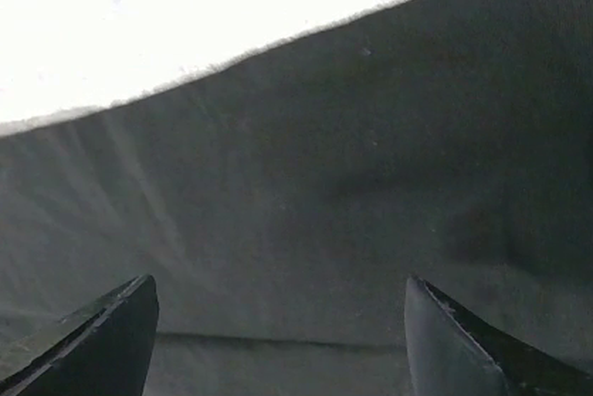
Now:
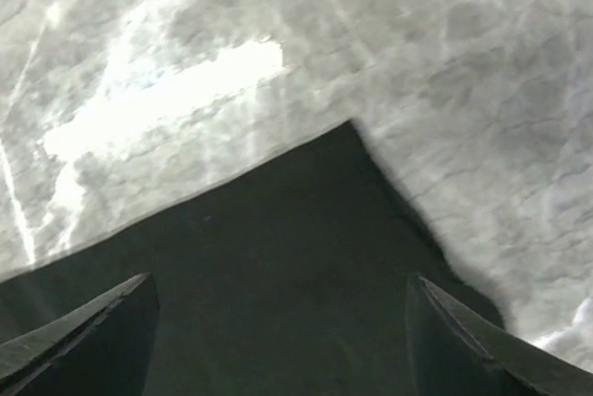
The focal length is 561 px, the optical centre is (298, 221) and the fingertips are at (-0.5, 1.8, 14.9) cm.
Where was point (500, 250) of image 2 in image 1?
out of view
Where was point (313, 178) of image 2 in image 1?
out of view
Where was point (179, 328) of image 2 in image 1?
[292, 205]
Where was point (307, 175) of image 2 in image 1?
out of view
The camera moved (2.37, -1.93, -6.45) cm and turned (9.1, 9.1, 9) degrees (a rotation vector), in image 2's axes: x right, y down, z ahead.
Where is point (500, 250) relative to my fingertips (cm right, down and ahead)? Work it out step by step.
In image 1: out of view, so can't triangulate
Depth by eye ≈ 19.8 cm
Right of the camera = (x - centre x) × depth / focal length = (500 - 298) × 19.8 / 561 = 7.1 cm
Down from the camera = (y - centre y) × depth / focal length = (250 - 221) × 19.8 / 561 = 1.0 cm
Offset = (right, down, depth) - fingertips = (7.1, 1.0, 19.8) - (-0.5, 1.8, 14.9) = (7.6, -0.8, 4.9) cm
If I closed now, would that point be between the fingertips? no
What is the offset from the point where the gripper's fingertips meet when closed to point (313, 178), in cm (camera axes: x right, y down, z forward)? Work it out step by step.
In image 1: out of view, so can't triangulate
Depth by eye ≈ 20.3 cm
Right of the camera = (x - centre x) × depth / focal length = (313 - 298) × 20.3 / 561 = 0.5 cm
Down from the camera = (y - centre y) × depth / focal length = (178 - 221) × 20.3 / 561 = -1.6 cm
Offset = (right, down, depth) - fingertips = (0.5, -1.6, 20.3) - (-0.5, 1.8, 14.9) = (1.0, -3.4, 5.4) cm
If I closed now, would that point be between the fingertips? no
